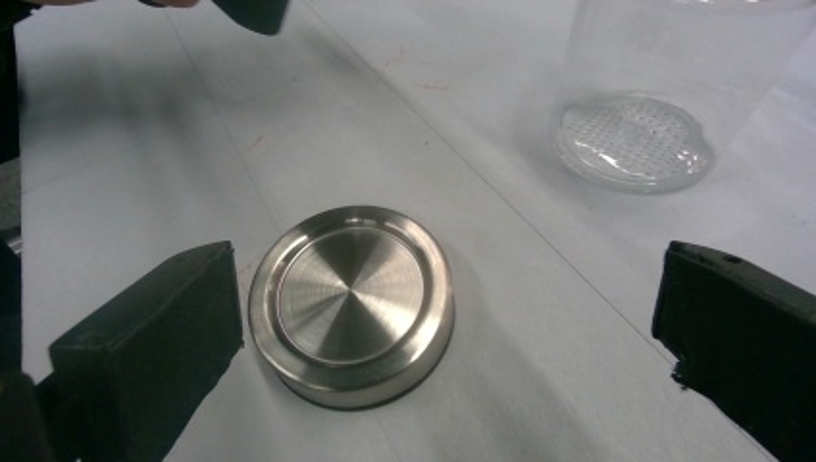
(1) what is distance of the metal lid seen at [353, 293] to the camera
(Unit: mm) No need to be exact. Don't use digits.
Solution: One hundred forty-five millimetres
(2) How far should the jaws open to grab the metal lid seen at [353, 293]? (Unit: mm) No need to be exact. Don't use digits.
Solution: Sixty-eight millimetres
